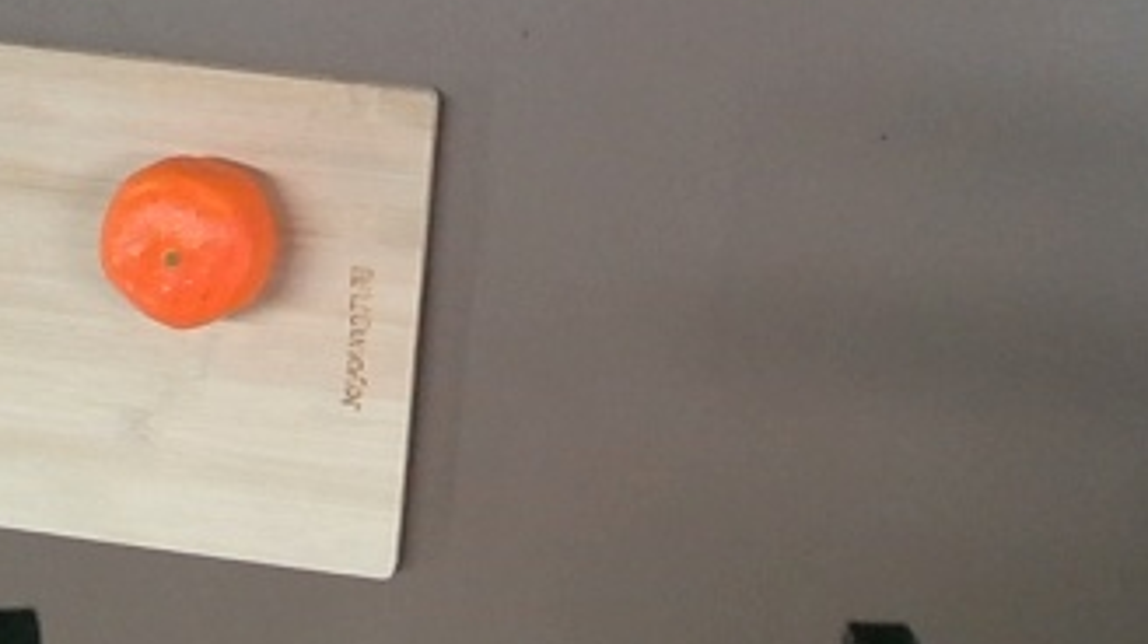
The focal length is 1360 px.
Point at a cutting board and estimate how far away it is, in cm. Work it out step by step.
Location: (64, 414)
Edges: (40, 528), (90, 55)
Size in the image = sqrt((90 - 40)**2 + (528 - 55)**2) = 476 px
Real size ~ 23.6 cm
Depth = focal length * real size / size in the image = 1360 * 23.6 / 476 = 67.4 cm
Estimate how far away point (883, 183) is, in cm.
61.3
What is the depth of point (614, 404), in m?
0.642
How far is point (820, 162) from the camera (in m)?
0.613
